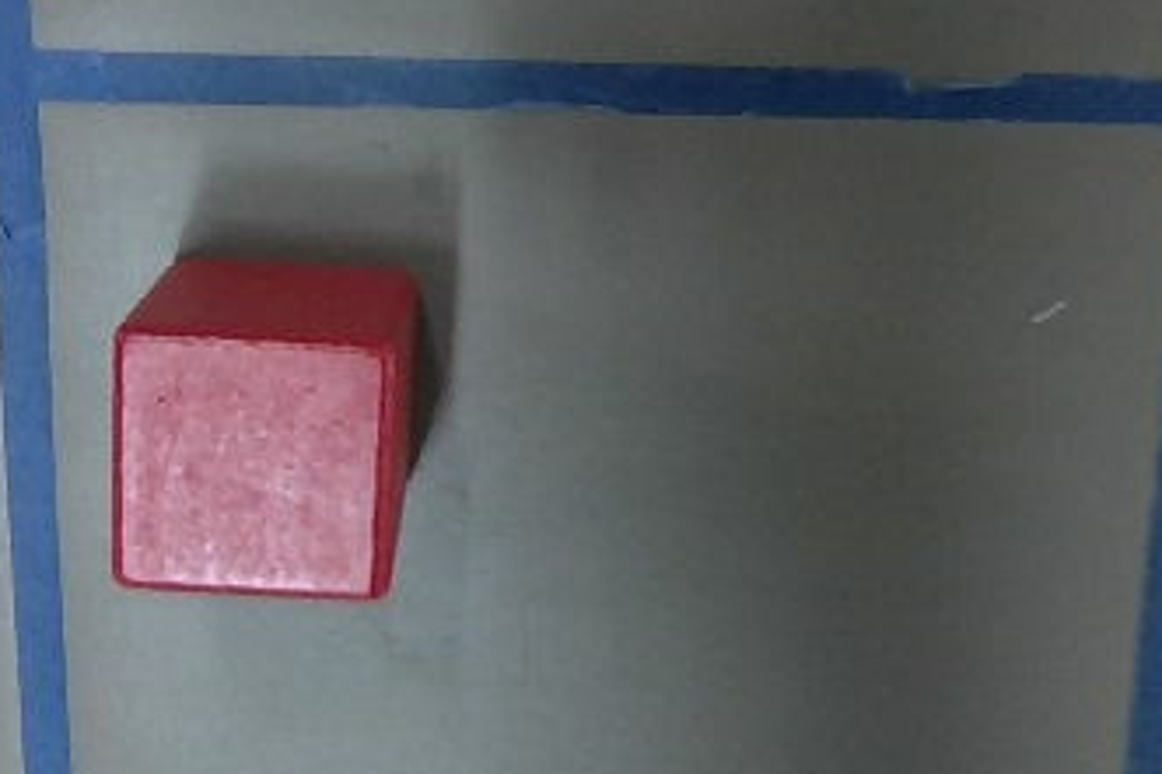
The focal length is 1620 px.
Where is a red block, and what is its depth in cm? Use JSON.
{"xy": [260, 369], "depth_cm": 28.0}
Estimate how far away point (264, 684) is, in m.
0.349
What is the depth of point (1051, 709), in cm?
35.6
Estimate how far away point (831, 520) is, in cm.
34.3
